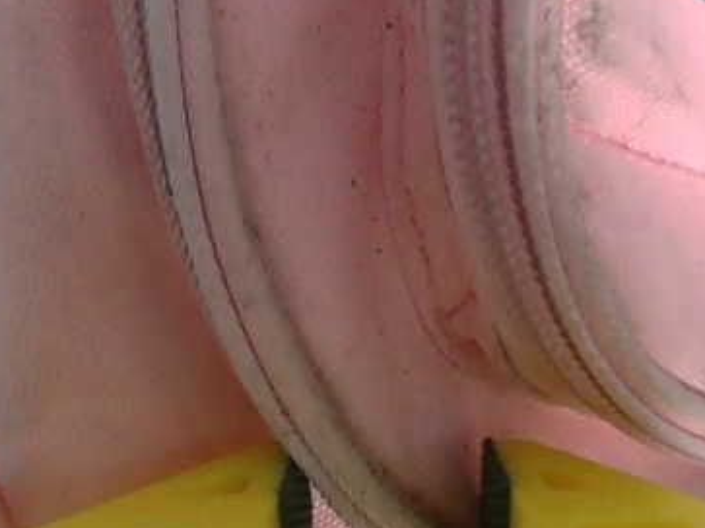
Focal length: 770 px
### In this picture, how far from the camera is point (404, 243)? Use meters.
0.090 meters.

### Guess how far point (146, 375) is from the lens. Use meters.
0.094 meters.

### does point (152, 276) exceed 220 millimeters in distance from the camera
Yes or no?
No.

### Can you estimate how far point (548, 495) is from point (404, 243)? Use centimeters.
3.1 centimeters.

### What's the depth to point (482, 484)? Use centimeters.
9.5 centimeters.

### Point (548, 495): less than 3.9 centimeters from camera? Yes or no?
No.

